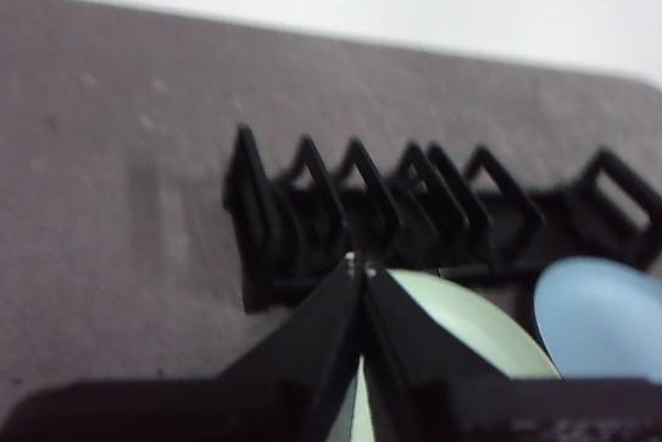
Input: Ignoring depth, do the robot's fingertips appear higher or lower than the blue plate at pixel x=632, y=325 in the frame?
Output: Higher.
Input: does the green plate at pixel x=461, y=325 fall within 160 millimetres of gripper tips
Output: No.
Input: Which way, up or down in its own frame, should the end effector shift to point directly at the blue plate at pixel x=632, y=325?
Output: Down.
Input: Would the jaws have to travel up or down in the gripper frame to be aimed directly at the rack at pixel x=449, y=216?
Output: Down.
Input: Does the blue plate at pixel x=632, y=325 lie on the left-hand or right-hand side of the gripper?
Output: Right.
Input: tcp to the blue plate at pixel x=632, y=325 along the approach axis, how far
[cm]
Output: 27.9 centimetres.
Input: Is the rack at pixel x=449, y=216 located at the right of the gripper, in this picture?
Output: Yes.
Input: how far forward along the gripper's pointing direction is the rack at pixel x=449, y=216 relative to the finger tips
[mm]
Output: 265 millimetres.
